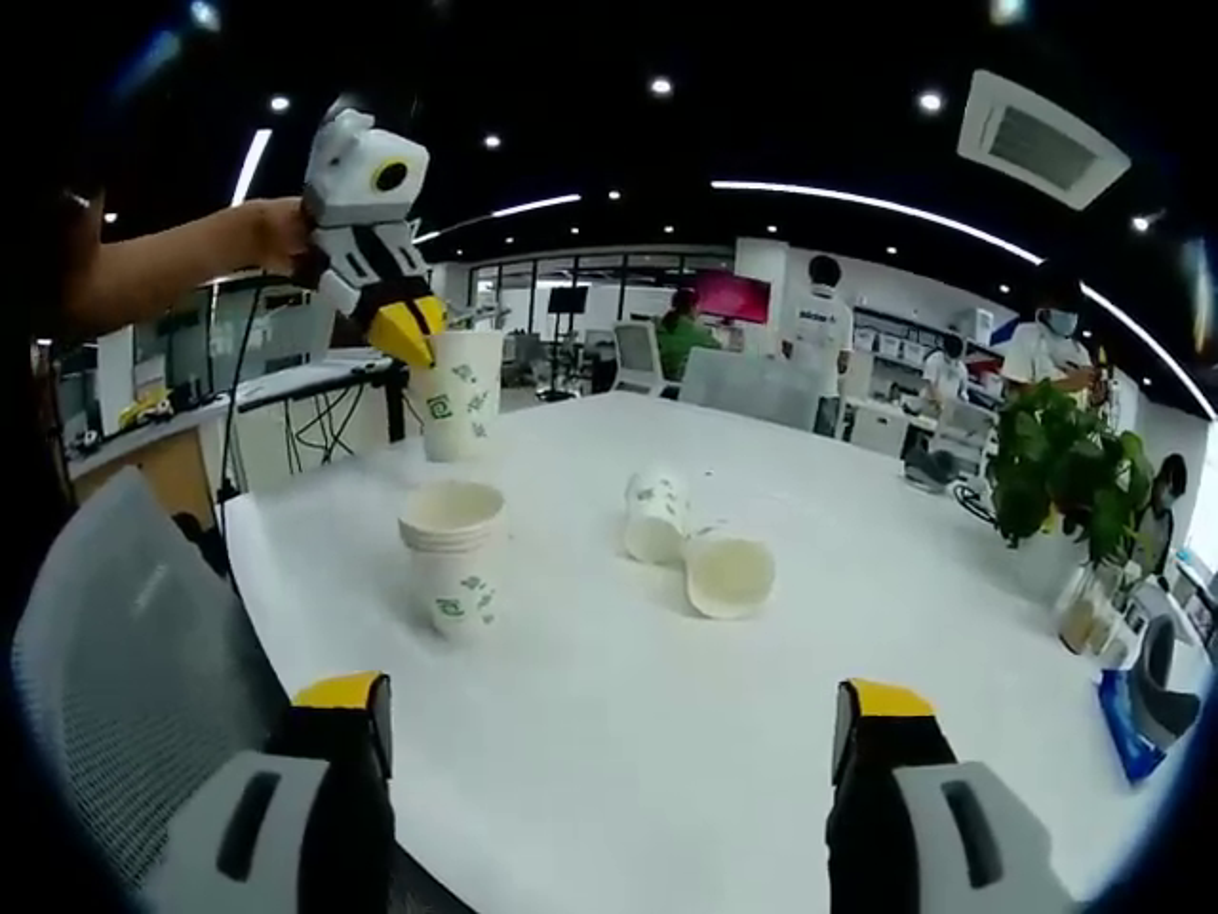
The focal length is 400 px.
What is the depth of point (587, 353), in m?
4.906
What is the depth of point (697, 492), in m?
0.562
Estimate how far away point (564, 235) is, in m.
4.936
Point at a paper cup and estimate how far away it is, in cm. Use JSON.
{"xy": [657, 503], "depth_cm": 37.3}
